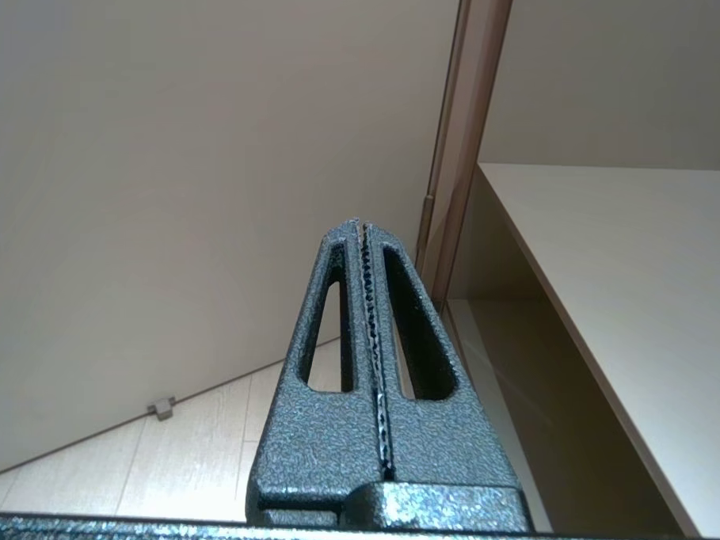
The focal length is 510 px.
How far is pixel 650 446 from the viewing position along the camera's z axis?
526 mm

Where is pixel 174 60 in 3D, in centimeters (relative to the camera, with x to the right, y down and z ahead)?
(-24.4, -27.6, 64.4)

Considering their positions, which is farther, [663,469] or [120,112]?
[120,112]

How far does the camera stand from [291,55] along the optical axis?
72.6 centimetres

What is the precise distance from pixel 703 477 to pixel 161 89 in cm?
74.2

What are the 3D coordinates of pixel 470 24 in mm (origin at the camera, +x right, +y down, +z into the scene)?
(176, -397, 834)

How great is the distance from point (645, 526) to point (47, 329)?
94.5cm

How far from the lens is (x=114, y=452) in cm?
88.7

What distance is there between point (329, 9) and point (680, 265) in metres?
0.608

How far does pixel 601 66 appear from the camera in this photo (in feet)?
2.824

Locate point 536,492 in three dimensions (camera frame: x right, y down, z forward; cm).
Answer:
(28.0, 35.6, 84.4)

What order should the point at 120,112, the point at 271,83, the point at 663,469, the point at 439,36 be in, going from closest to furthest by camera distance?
the point at 663,469 → the point at 120,112 → the point at 271,83 → the point at 439,36

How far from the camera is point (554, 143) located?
94.6 centimetres

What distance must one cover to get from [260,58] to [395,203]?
408 millimetres

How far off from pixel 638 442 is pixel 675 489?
0.184 feet

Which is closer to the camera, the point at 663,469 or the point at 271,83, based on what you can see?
the point at 663,469

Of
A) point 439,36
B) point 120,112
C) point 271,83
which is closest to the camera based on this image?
point 120,112

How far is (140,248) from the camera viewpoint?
0.758 m

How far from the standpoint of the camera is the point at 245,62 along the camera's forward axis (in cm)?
69.6

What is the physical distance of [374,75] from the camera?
2.696 ft

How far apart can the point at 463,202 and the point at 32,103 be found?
2.466 ft

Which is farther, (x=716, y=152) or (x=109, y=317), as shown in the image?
(x=716, y=152)

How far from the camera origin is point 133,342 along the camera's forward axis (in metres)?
0.841
